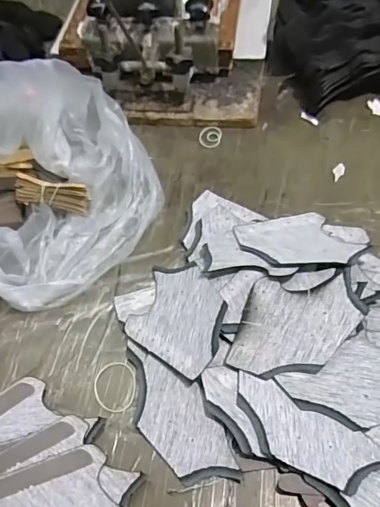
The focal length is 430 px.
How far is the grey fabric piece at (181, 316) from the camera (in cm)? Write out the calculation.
Opposite edges: (198, 267), (144, 349)
Real size: about 10.4 cm
Size in the image = sqrt((198 - 144)^2 + (349 - 267)^2) = 98 px
Depth = focal length * real size / size in the image = 430 * 10.4 / 98 = 45.6 cm
